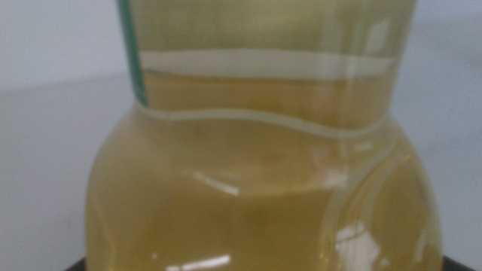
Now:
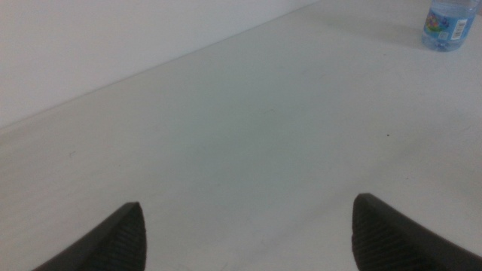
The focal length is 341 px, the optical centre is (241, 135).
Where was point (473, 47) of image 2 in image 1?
out of view
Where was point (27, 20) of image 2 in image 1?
out of view
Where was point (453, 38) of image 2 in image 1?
out of view
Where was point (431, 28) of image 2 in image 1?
out of view
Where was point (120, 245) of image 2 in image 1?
on the gripper
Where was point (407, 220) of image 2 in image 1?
on the gripper
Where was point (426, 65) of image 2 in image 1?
out of view
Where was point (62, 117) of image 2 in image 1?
out of view
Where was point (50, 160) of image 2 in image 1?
out of view
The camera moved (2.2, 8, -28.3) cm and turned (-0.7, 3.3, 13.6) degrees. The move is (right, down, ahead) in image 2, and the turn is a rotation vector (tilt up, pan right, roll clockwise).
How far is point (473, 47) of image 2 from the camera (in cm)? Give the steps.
Same point in image 1: out of view, so can't triangulate
Estimated depth ≈ 55.5 cm
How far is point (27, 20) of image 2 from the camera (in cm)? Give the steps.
Same point in image 1: out of view, so can't triangulate
Estimated depth ≈ 45.9 cm
